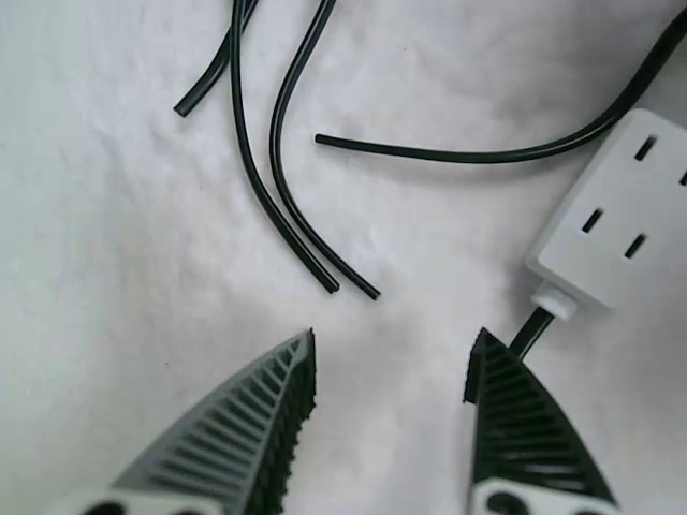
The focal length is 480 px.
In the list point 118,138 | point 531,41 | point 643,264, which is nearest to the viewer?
point 643,264

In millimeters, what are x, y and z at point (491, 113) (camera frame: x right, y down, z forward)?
(46, -45, 153)

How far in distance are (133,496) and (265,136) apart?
12.6cm

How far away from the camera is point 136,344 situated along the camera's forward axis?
0.591 feet

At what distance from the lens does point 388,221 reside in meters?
0.16

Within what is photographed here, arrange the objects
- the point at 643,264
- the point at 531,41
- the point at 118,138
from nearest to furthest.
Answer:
the point at 643,264
the point at 531,41
the point at 118,138

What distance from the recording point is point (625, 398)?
13.7 cm

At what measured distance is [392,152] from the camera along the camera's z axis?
15.5 cm

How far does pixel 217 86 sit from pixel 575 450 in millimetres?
160

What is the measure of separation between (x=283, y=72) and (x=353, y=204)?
5.5 cm

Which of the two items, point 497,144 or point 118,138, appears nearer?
point 497,144

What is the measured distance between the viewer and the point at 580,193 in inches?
4.94

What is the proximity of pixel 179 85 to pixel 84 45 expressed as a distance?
0.05 meters

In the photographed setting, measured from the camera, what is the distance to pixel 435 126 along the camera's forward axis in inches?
6.18

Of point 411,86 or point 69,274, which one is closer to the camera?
point 411,86

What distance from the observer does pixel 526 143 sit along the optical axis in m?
0.15

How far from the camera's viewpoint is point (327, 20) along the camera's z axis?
16.9 centimetres

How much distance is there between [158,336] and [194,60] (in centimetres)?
10.3

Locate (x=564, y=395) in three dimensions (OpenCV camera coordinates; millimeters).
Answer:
(64, 40, 142)

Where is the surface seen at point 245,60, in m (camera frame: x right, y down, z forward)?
(-0.036, -0.071, 0.176)

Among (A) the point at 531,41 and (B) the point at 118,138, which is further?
(B) the point at 118,138

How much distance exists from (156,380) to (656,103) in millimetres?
186

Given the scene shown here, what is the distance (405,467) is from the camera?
5.98 inches
